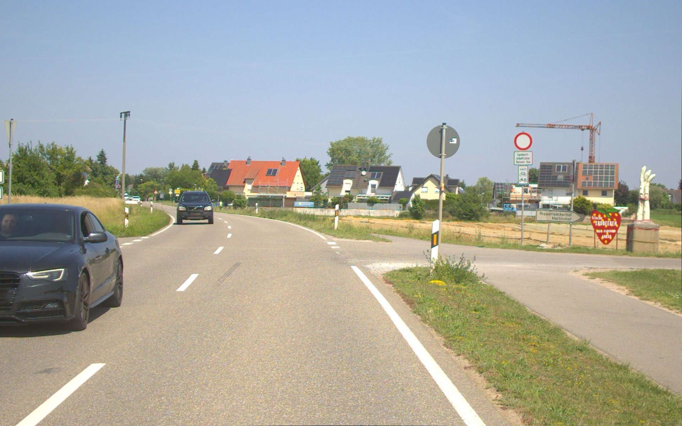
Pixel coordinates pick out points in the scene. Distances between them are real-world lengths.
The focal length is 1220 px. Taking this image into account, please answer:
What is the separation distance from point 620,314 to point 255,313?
6.02 metres

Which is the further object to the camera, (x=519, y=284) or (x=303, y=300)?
(x=519, y=284)

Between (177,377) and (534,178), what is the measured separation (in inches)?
1145

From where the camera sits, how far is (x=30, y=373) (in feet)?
33.5

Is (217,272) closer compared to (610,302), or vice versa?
(610,302)

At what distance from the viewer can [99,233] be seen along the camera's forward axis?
16.0 meters

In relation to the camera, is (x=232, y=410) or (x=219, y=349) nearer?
(x=232, y=410)

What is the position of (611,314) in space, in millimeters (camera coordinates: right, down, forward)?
(4065, 1562, 18106)

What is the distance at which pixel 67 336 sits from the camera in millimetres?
12881

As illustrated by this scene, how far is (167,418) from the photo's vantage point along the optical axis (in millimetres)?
8241

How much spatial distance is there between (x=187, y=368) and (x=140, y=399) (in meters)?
1.53

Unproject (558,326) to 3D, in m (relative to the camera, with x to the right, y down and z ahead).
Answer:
(2.80, 1.49, 15.49)

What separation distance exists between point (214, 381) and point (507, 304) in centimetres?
866

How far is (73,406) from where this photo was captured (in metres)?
8.64

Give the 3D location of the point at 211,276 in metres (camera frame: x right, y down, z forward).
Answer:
(-2.28, 1.20, 21.80)

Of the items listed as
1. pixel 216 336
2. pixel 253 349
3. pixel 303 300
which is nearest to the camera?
pixel 253 349

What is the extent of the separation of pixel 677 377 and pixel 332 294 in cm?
718

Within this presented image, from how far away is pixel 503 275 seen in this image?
24.8 metres

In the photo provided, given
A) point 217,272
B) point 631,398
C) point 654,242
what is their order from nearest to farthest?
point 631,398, point 217,272, point 654,242

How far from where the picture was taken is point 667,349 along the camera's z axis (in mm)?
14200

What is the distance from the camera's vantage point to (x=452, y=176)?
858 inches

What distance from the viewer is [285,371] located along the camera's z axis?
10.4 m

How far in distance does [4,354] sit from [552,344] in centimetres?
574
